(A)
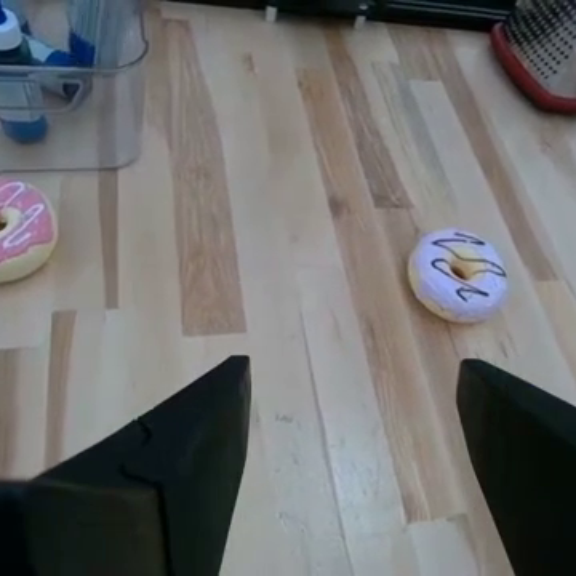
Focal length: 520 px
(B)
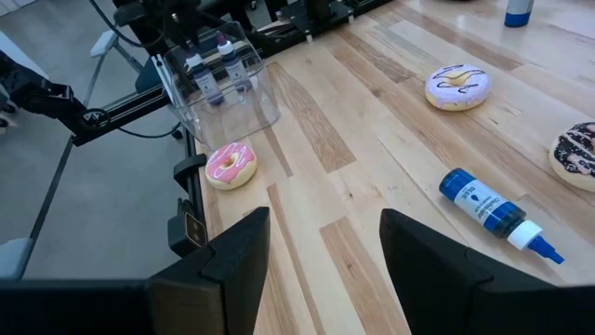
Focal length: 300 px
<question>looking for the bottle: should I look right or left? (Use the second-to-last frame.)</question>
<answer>left</answer>
